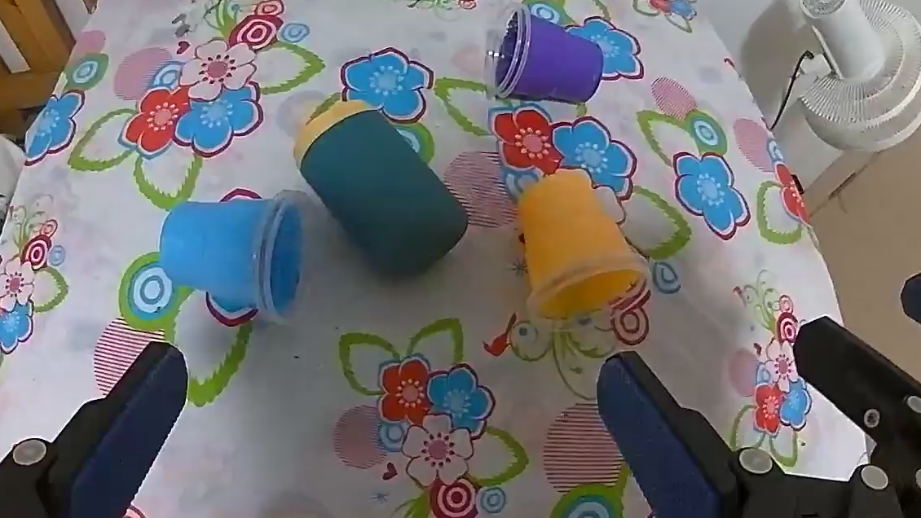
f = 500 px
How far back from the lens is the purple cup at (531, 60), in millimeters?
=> 349 millimeters
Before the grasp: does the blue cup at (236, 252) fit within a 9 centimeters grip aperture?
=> Yes
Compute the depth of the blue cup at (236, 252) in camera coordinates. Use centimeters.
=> 25.6 centimeters
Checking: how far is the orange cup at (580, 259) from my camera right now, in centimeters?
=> 25.7 centimeters
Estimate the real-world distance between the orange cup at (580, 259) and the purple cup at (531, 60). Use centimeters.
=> 16.4 centimeters
